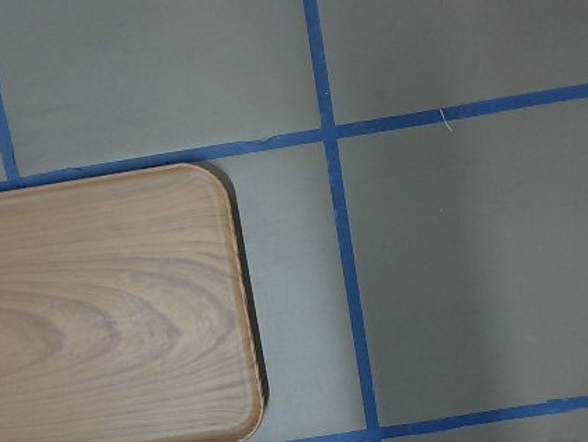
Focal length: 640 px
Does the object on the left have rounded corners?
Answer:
Yes, its visible corners are rounded.
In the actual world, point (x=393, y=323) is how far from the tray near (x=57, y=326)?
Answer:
10.3 inches
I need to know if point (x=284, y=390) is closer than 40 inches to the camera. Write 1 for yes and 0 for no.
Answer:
1
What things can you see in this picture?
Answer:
I can see part of a wood-grain tray, a grey surface marked with a grid of blue tape, and a small pale thread or fibre.
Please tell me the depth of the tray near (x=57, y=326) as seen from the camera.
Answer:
19.6 inches
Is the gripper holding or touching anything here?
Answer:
Nothing that can be seen; no gripper is in view.
